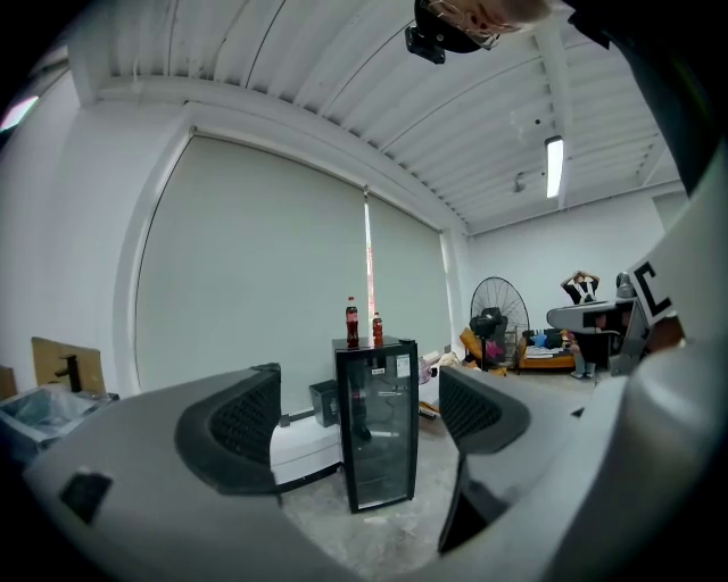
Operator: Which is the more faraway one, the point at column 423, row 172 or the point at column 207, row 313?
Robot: The farther one is the point at column 423, row 172.
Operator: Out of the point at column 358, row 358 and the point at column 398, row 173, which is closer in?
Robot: Looks like the point at column 358, row 358.
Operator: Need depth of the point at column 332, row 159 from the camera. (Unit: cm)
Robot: Estimated at 133.6 cm.
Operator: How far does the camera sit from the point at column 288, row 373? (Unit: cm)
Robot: Looks like 101.5 cm.
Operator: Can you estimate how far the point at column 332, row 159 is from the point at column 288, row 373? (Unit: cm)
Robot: About 178.6 cm, straight-line.
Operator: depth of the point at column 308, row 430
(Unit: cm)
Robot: I'd say 93.8 cm.
